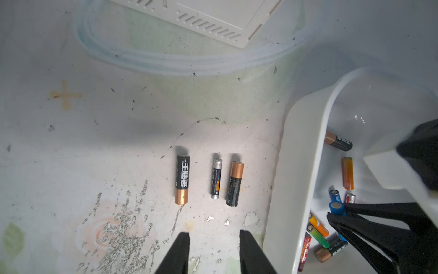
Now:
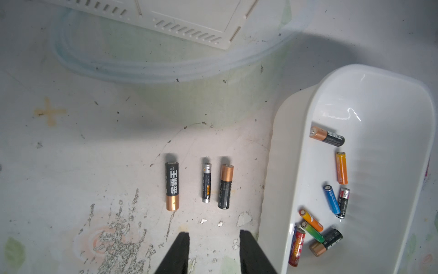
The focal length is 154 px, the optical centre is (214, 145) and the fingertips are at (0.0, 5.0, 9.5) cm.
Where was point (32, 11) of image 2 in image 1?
out of view
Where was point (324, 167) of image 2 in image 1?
[330, 171]
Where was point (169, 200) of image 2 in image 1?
[178, 193]
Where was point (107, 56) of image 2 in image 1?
[127, 45]
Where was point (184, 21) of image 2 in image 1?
[207, 15]
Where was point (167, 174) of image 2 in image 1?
[178, 166]
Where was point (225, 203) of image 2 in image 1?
[234, 200]
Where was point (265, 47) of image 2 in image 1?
[280, 49]
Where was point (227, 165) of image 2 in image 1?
[237, 162]
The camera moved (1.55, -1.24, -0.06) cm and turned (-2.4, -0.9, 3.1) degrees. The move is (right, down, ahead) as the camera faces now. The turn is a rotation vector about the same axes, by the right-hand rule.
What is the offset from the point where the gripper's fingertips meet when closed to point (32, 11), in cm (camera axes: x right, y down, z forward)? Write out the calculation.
Match in image 1: out of view, so can't triangulate
Estimated depth ≈ 12.8 cm
Right of the camera ≈ -15.1 cm
Down from the camera ≈ -10.5 cm
From the fingertips = (right, down, depth) − fingertips = (-15.1, -10.5, 12.8) − (0.0, 5.0, 9.5) = (-15.1, -15.5, 3.3) cm
Between the fingers? no
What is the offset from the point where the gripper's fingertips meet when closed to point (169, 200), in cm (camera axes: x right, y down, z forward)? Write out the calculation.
Match in image 1: (178, 193)
Lens distortion: small
Corrected for the turn = (178, 193) rotated by (2.4, 0.9, -3.1) degrees = (183, 188)
Parallax in x = 183 − 169 = 14 px
Pixels from centre = 183 − 214 = -31 px
Depth = (focal length × move right − pixels from centre × move ahead) ÷ parallax = (154 × 1.55 − (-31) × (-0.06)) ÷ 14 = (238.7 − 1.86) ÷ 14 = 236.84 ÷ 14 = 16.9 cm
Right of the camera ≈ -4.9 cm
Down from the camera ≈ 5.6 cm
From the fingertips = (right, down, depth) − fingertips = (-4.9, 5.6, 16.9) − (0.0, 5.0, 9.5) = (-4.9, 0.6, 7.4) cm
Between the fingers? no
